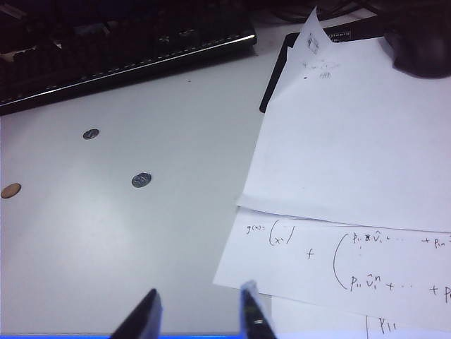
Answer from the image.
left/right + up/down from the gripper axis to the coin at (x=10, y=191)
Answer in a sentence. The alignment correction needed for the coin at (x=10, y=191) in the tool frame is 220 millimetres left and 110 millimetres down.
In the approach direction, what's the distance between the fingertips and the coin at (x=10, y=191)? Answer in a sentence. Ignoring sideways offset, the coin at (x=10, y=191) is ahead of the fingertips along the gripper's axis by 202 millimetres.
